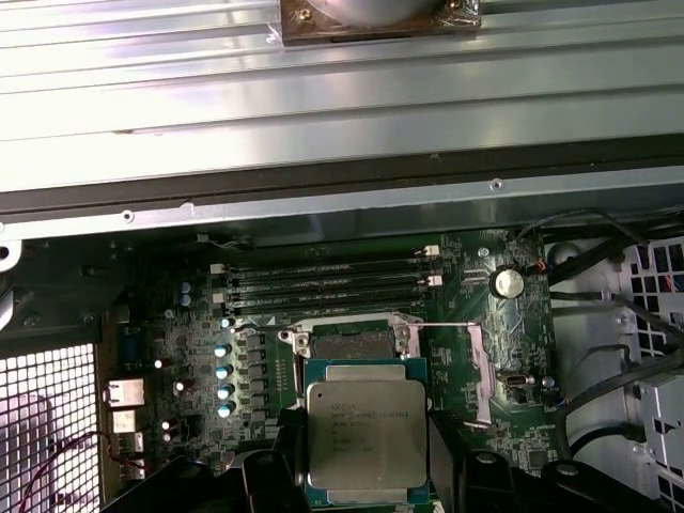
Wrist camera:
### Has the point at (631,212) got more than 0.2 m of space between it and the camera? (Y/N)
Y

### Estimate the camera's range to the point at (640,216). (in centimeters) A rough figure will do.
About 28 cm

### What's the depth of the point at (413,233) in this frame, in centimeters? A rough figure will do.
About 30 cm

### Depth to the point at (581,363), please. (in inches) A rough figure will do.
About 12 in

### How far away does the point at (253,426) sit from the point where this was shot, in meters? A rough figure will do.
About 0.30 m

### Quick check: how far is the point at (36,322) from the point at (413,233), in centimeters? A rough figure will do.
About 23 cm

